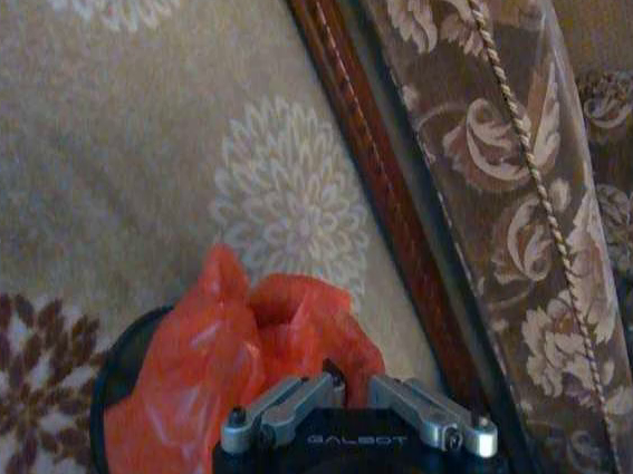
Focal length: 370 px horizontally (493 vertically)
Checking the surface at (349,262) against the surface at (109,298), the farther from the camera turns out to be the surface at (349,262).
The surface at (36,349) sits 46.2 centimeters from the camera.
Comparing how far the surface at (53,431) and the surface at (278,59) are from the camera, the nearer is the surface at (53,431).
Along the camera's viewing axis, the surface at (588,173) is 69.0 centimeters out.
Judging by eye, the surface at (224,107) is 70.6 centimeters from the camera.
